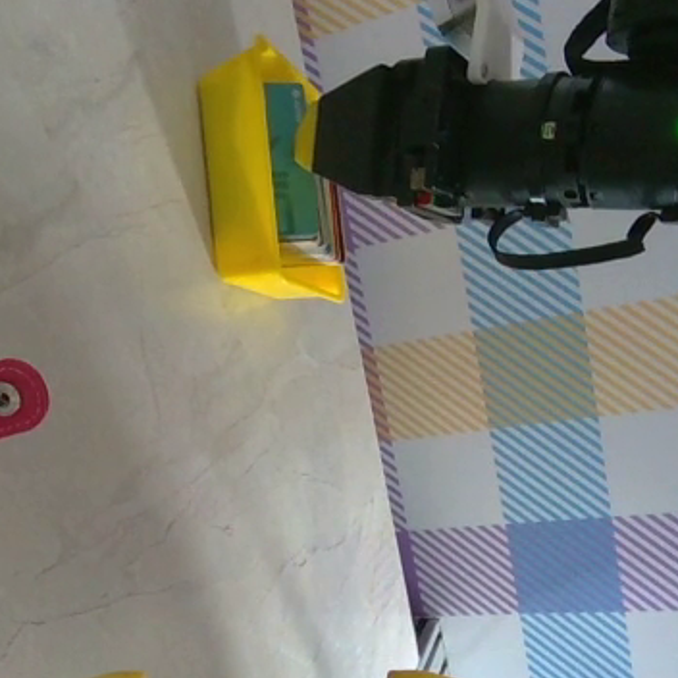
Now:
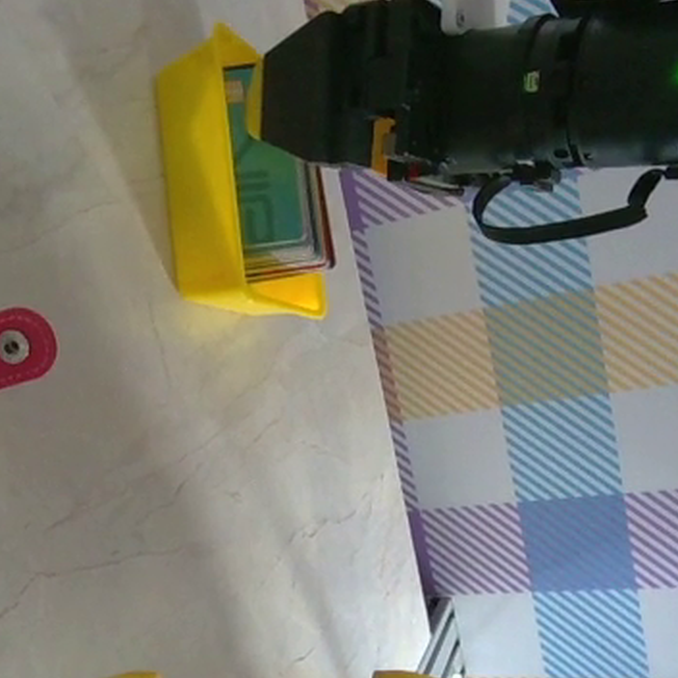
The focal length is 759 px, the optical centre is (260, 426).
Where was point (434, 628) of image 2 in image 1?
[422, 651]
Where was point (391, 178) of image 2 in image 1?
moved
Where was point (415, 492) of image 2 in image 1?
[403, 512]
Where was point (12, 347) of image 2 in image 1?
[3, 399]
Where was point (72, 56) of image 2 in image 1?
[64, 88]
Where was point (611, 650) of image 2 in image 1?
[598, 672]
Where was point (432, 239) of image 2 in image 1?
[422, 261]
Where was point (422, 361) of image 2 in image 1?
[412, 382]
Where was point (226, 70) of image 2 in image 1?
moved
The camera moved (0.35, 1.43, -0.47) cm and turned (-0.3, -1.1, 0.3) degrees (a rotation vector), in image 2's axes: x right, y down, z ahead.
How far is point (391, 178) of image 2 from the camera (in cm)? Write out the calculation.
In image 1: it moved, so can't triangulate
Depth by eye ~ 31.0 cm
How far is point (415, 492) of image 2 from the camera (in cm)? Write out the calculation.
In image 1: (403, 512)
Lens distortion: small
With the camera's turn undone = (403, 512) rotated by (0.3, 1.1, -0.3) degrees = (418, 508)
Parallax in y = 508 - 492 = 16 px
Pixels from centre = 508 - 426 = 82 px
Depth = (focal length * move down - pixels from centre * move ahead) / parallax = (759 * 1.43 - 82 * (-0.47)) / 16 = (1085.37 - (-38.54)) / 16 = 1123.91 / 16 = 70.2 cm
